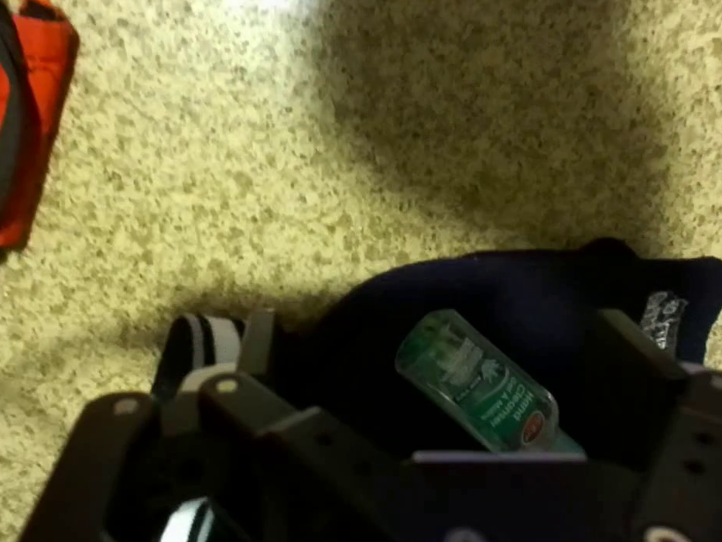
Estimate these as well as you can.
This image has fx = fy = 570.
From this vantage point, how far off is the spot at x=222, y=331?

25.6 cm

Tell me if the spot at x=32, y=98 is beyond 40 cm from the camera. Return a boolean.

false

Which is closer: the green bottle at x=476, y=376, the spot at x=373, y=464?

the spot at x=373, y=464

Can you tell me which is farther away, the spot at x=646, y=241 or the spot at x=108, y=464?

the spot at x=646, y=241

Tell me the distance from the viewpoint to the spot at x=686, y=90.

29.0 cm

